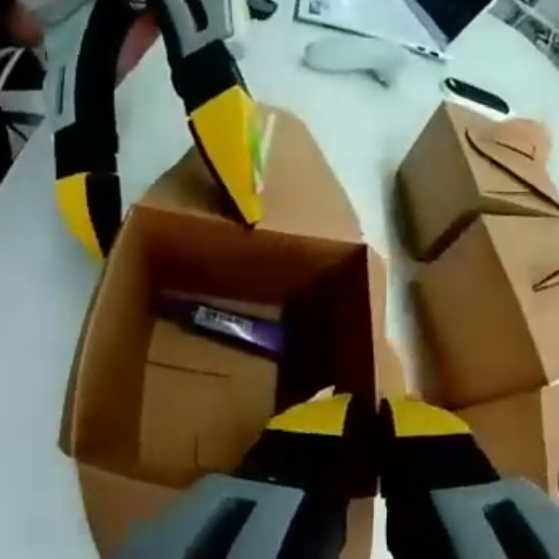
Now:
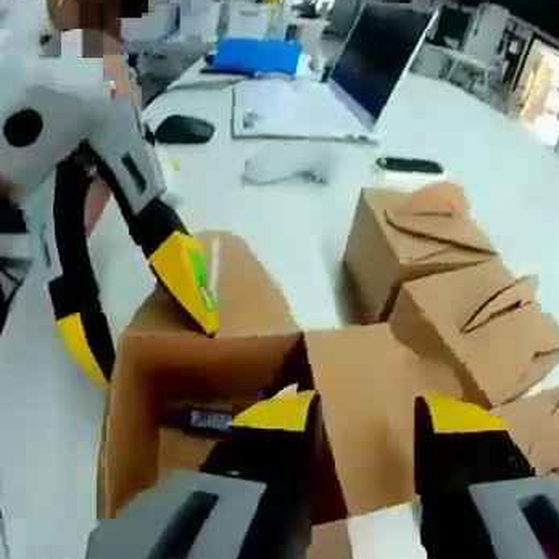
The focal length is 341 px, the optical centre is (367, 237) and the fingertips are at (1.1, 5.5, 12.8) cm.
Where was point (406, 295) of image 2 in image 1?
[482, 229]
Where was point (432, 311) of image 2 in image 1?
[506, 256]
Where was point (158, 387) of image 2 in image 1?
[162, 271]
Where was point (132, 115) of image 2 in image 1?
out of view
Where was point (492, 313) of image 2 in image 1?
out of view
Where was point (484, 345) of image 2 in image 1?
[549, 310]
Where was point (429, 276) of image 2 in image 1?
[506, 215]
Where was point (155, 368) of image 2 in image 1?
[165, 249]
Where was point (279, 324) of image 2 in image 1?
[335, 228]
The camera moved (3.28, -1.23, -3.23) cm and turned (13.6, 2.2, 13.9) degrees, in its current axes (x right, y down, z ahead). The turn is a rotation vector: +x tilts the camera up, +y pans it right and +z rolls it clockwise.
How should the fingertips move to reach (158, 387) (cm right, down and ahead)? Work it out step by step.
Same point in image 1: (162, 271)
Lens distortion: too large to triangulate
Depth ≈ 15.9 cm
Right of the camera ≈ -12.3 cm
Down from the camera ≈ 8.9 cm
From the fingertips = (right, down, depth) - fingertips = (-12.3, 8.9, 15.9) - (1.1, 5.5, 12.8) = (-13.4, 3.4, 3.1) cm
Is that point where the fingertips would close? no
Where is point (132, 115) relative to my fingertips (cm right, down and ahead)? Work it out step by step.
Same point in image 1: out of view, so can't triangulate
Depth ≈ 14.3 cm
Right of the camera ≈ -12.6 cm
Down from the camera ≈ -6.6 cm
From the fingertips = (right, down, depth) - fingertips = (-12.6, -6.6, 14.3) - (1.1, 5.5, 12.8) = (-13.7, -12.1, 1.5) cm
Is that point where the fingertips would close? no
